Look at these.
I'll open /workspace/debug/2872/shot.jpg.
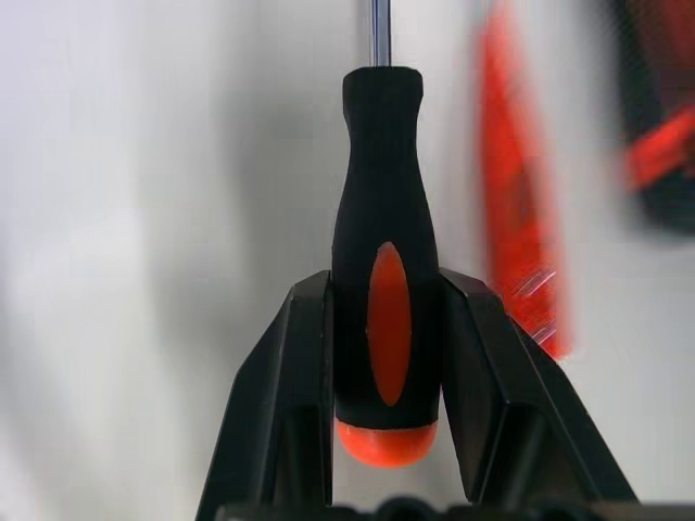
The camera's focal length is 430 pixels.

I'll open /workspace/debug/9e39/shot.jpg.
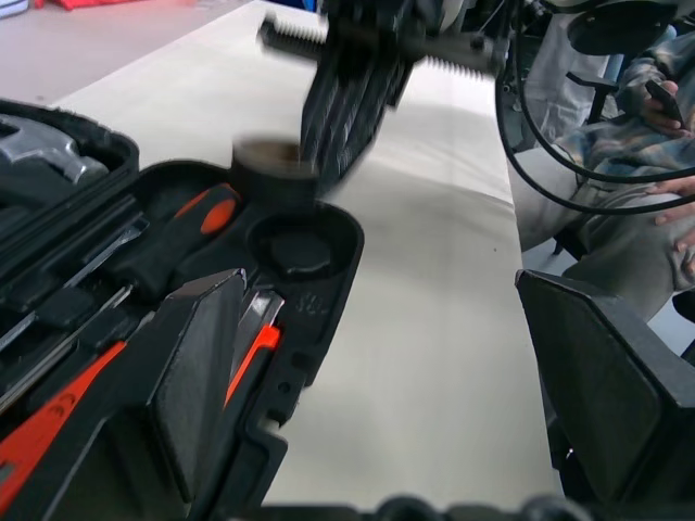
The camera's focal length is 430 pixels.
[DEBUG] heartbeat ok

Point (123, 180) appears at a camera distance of 23 cm.
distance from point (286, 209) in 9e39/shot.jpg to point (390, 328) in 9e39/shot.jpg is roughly 9 cm
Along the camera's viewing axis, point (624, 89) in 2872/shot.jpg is 12 cm out.
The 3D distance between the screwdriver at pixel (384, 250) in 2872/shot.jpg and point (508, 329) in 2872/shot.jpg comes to 3 cm.
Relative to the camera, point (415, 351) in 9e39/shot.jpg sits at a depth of 21 cm.
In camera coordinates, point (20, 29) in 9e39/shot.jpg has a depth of 44 cm.
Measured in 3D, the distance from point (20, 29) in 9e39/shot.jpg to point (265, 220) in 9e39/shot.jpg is 42 cm.
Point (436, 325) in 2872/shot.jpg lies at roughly 9 cm from the camera.
